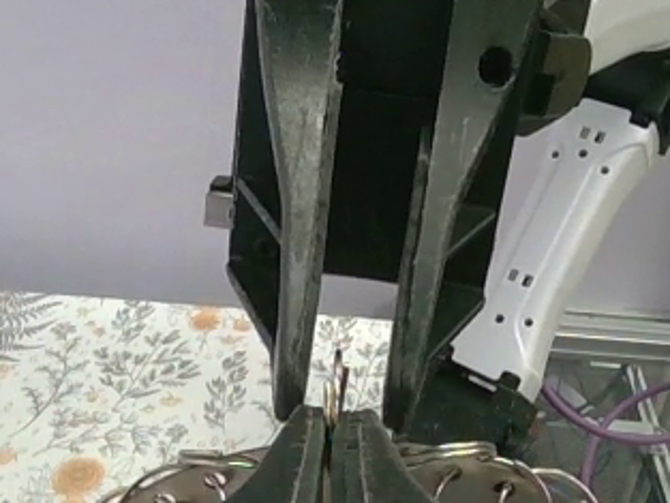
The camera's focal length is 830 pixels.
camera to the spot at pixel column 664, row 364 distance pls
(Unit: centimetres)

approx. 80.1 cm

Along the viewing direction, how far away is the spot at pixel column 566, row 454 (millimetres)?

approx. 682 mm

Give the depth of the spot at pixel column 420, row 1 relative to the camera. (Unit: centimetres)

approx. 19.9 cm

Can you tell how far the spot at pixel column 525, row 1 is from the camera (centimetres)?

approx. 18.4 cm

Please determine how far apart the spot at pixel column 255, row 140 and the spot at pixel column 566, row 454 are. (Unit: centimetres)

approx. 57.1 cm

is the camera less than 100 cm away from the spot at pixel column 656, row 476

yes

